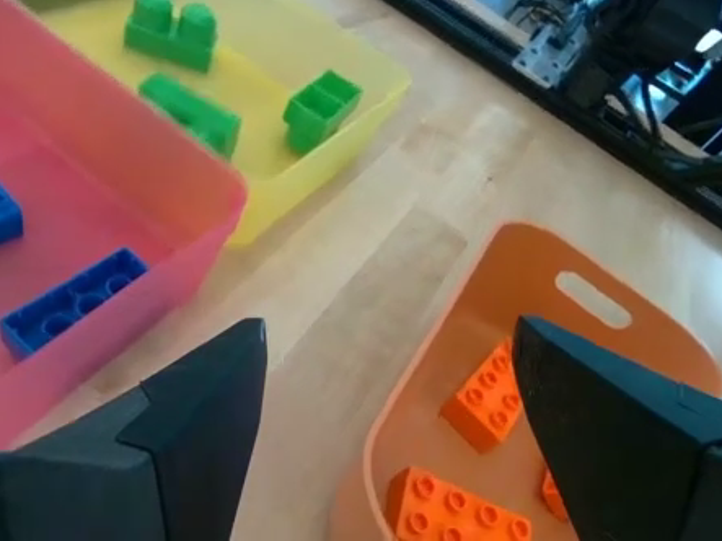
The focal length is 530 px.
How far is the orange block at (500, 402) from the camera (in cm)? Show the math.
True span ≈ 3.1 cm
Endpoints: (472, 376), (518, 418)
Span in the image = √((518 - 472)² + (418 - 376)²) = 62 px
Distance from the camera = focal length · true span / span in the image = 530 · 3.1 / 62 = 26.5 cm
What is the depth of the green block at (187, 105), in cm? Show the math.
True span ≈ 6.7 cm
Endpoints: (148, 77), (237, 141)
Span in the image = √((237 - 148)² + (141 - 77)²) = 110 px
Distance from the camera = focal length · true span / span in the image = 530 · 6.7 / 110 = 32.3 cm
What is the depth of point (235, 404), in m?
0.085
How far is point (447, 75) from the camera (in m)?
0.549
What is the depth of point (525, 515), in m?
0.266
